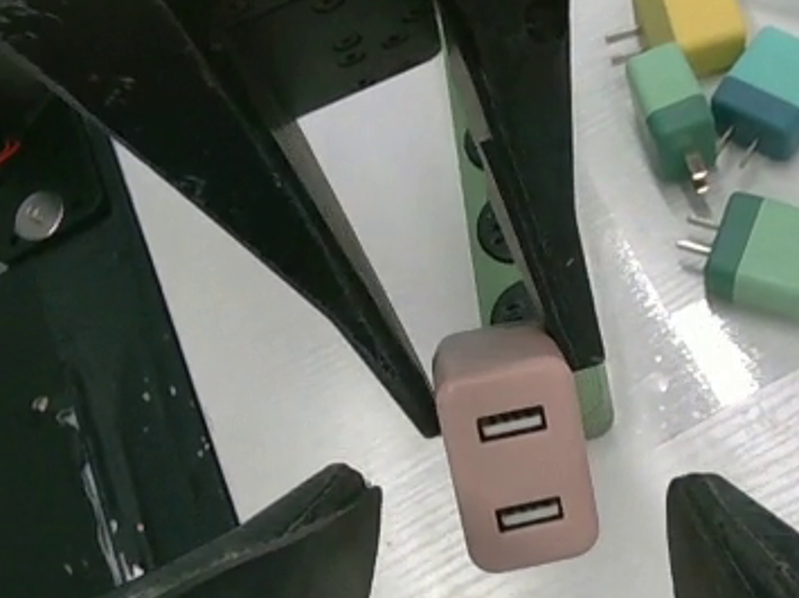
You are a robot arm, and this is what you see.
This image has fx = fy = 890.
Question: If the gripper closed right now aiming at the teal plug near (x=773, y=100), on which side of the teal plug, from the camera's view, would the gripper close, right or left?
Answer: left

Question: To hold on to the teal plug for as long as possible while panning, which way should the camera go, left or right?
Answer: right

